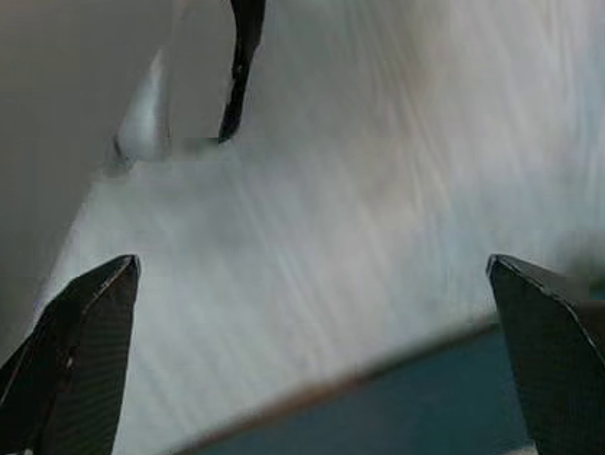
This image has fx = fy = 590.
Query: Distance, pixel (578, 102) to pixel (487, 225)? In centimetres, please. Leave out the unit.
Result: 14.1
Query: How far from the camera would you say pixel (282, 439) is? In centimetres, please. Leave out the unit.
Result: 64.4
Query: Can you tell how far pixel (0, 420) is from the camera? In centimetres, please. Leave out the unit.
Result: 6.7
Query: From the camera, how far is pixel (427, 41)? In centimetres, please. Leave out the unit.
Result: 53.0
